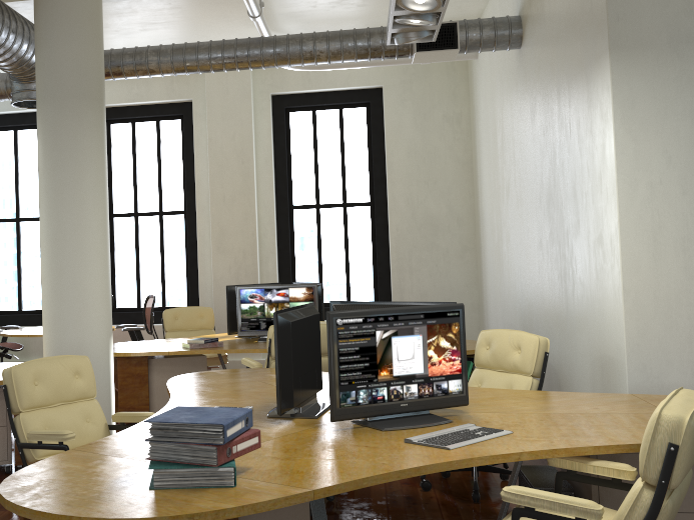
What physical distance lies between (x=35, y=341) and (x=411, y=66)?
681 centimetres

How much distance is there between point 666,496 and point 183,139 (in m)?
10.8

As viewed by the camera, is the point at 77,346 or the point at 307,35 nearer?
the point at 77,346

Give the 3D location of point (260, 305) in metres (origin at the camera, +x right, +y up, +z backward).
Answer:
(-0.86, -0.45, -8.82)

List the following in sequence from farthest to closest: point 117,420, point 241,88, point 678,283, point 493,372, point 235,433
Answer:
point 241,88, point 493,372, point 678,283, point 117,420, point 235,433

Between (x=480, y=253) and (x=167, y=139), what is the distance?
370 inches

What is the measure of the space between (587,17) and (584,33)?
13cm

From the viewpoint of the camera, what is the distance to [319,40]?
8658 mm

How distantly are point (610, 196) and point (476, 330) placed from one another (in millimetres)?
6911

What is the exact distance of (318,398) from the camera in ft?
16.9

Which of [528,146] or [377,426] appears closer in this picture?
[377,426]

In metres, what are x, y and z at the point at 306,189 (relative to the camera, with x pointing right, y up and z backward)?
(-0.92, 1.60, -20.27)

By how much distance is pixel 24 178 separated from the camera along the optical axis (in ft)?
60.1

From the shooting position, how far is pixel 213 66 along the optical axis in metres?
8.73

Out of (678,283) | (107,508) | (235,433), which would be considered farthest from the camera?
(678,283)

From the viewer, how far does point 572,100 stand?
6.84 m

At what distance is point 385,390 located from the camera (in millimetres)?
4328

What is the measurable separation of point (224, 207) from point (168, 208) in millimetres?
7211

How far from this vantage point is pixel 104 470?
339 centimetres

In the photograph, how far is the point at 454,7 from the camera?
35.3 ft

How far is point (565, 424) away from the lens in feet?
14.3

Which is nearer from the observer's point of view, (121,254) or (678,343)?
(678,343)

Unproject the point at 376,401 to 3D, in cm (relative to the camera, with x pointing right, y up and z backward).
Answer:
(13, -66, -430)
